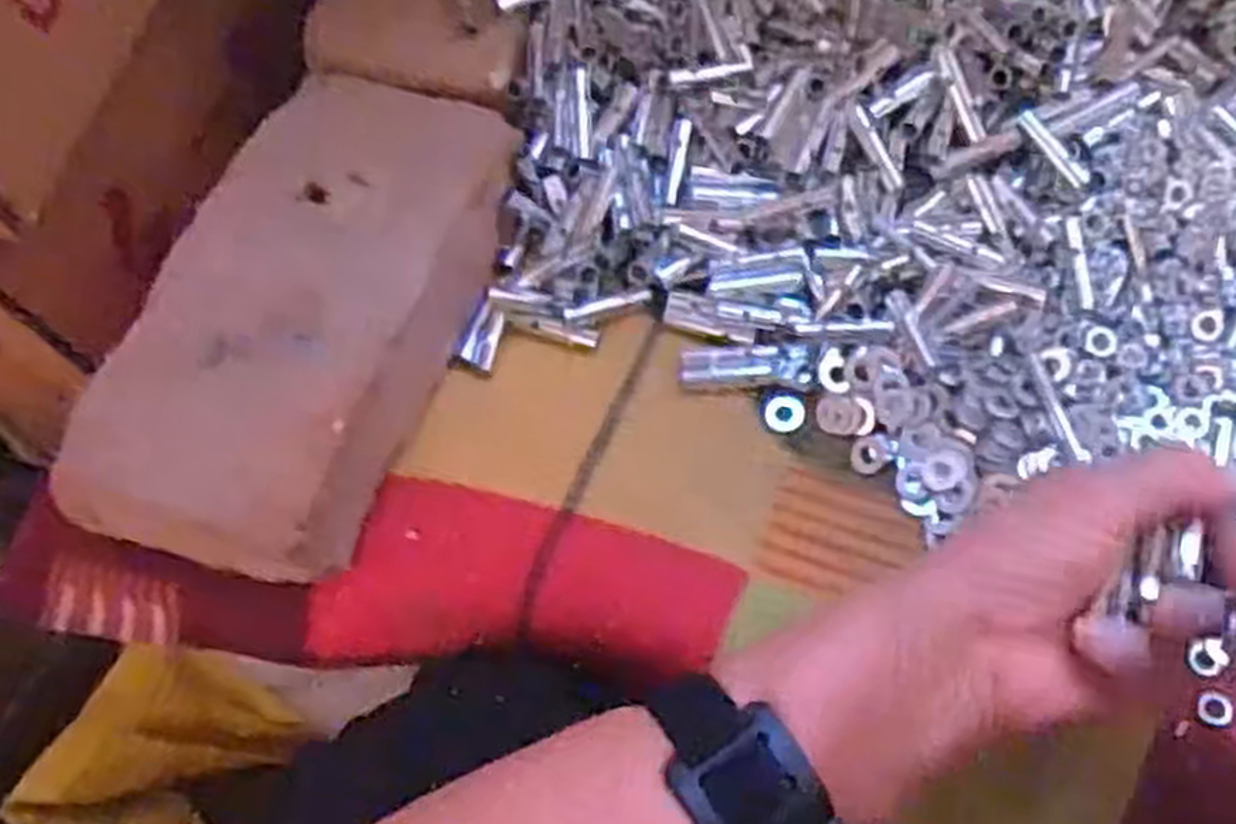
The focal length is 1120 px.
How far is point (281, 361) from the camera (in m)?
0.453
